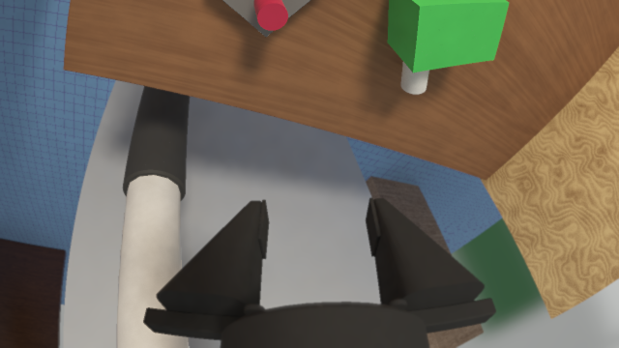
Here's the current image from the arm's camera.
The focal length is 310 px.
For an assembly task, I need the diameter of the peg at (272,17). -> 0.024 m
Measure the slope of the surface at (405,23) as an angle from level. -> 90°
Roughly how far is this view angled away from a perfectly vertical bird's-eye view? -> 54°
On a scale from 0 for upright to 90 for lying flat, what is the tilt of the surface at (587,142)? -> 0°
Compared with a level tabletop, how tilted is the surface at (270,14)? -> 0°
